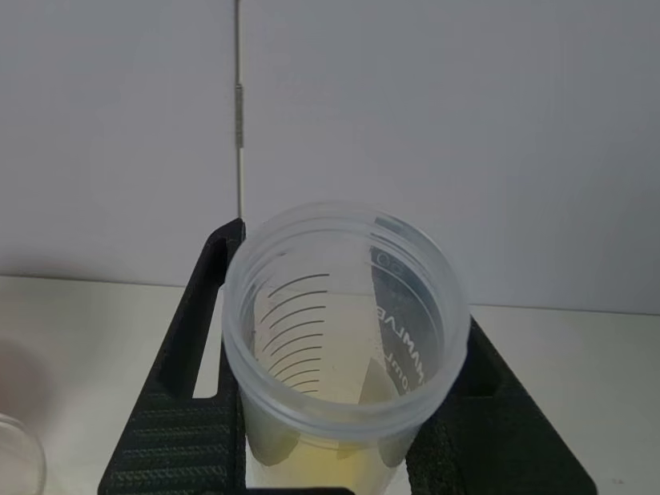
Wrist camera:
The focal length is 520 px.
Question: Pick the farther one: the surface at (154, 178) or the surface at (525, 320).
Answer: surface at (525, 320)

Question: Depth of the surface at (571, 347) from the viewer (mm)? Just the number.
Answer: 457

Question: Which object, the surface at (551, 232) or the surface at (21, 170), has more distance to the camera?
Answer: surface at (551, 232)

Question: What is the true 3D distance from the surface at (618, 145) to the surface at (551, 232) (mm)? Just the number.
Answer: 80

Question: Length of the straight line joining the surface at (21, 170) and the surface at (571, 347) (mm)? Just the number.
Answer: 456

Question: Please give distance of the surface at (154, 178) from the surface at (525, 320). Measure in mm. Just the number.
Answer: 333

